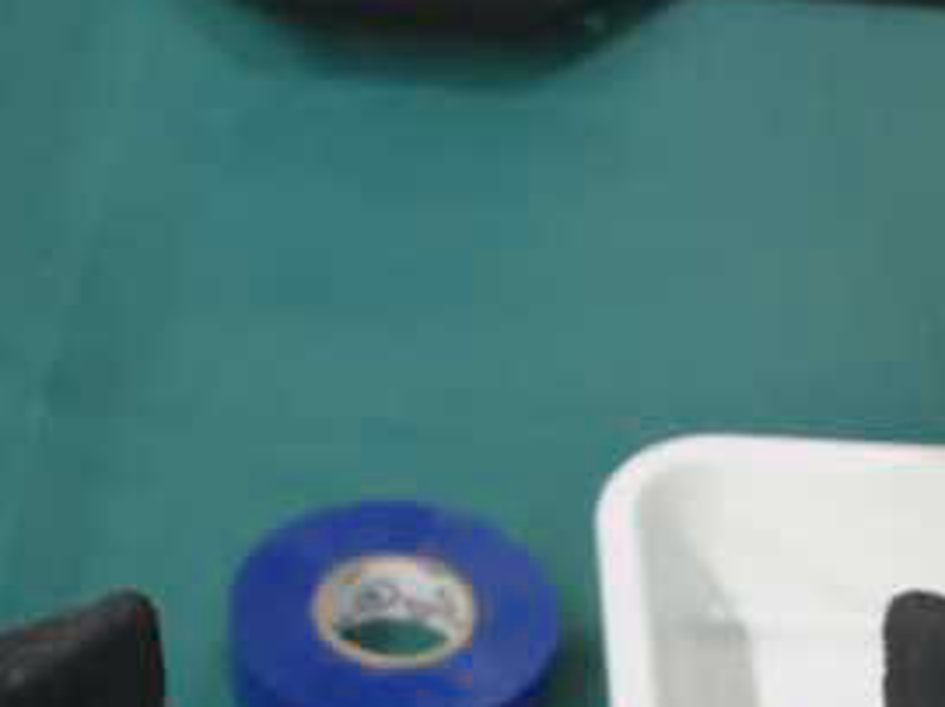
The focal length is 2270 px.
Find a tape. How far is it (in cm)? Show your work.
Position in the image: (393, 631)
Edges: (232, 642), (554, 642)
Span in the image = 554 - 232 = 322 px
Physical span ≈ 7.0 cm
Depth = focal length × physical span / span in the image = 2270 × 7.0 / 322 = 49.3 cm
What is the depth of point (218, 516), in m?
0.545
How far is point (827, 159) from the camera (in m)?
0.698
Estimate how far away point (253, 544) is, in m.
0.539
